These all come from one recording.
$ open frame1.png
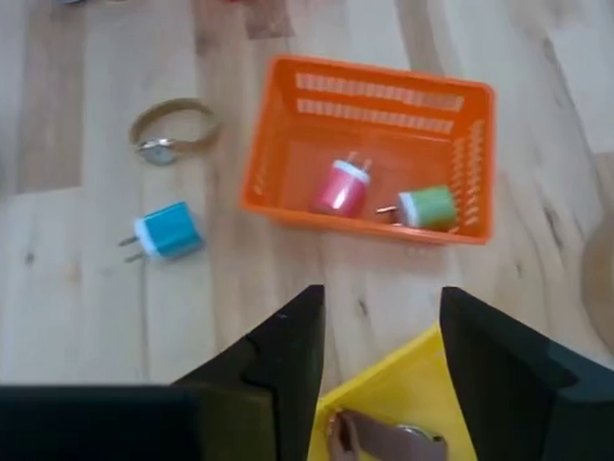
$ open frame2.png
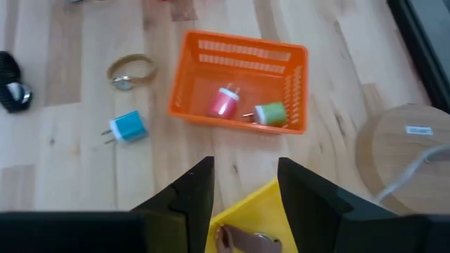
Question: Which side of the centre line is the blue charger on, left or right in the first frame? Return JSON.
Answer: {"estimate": "left"}

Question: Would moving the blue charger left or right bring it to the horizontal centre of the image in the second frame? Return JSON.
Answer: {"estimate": "right"}

